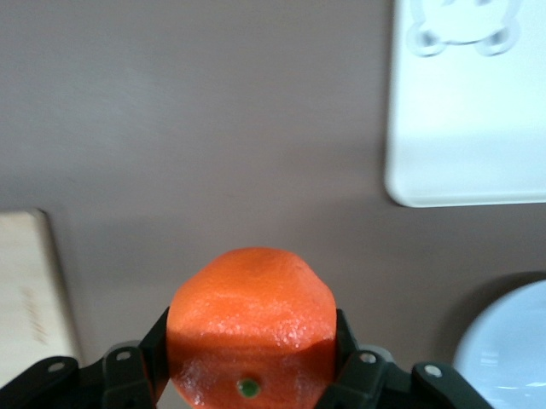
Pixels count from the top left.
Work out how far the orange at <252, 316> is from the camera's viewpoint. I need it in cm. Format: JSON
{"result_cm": 13}
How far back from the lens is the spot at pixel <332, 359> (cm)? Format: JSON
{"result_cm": 13}
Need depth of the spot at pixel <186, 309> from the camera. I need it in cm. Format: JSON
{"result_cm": 13}
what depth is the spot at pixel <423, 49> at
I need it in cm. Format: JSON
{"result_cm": 33}
